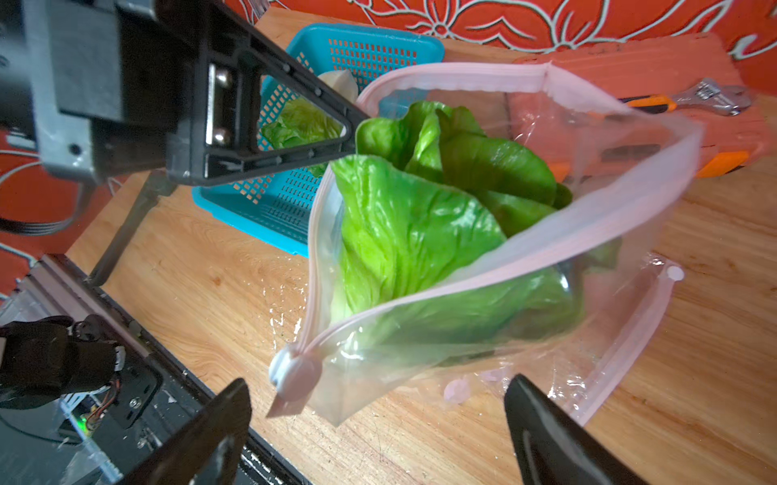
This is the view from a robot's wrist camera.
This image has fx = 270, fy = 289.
1. Along the line the hand is pointing, how far ahead of the fingertips does the teal basket at (265, 206) lie? Reply in plain English.
That'd be 39.0 cm.
2. Compute the lateral displacement of the teal basket at (265, 206) from the center of the fingertips. Reply in plain English.
About 20.7 cm left.
